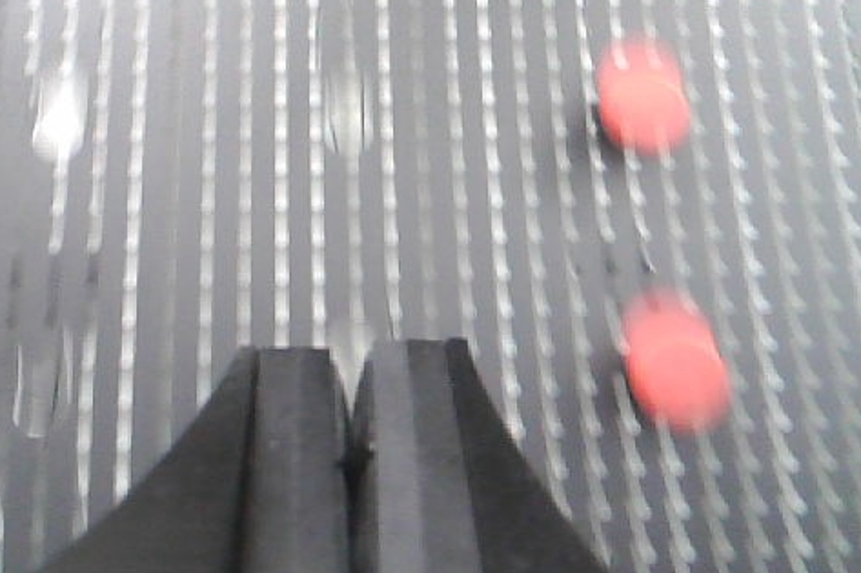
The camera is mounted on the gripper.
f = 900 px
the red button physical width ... 3.5 centimeters
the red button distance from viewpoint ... 37.4 centimeters
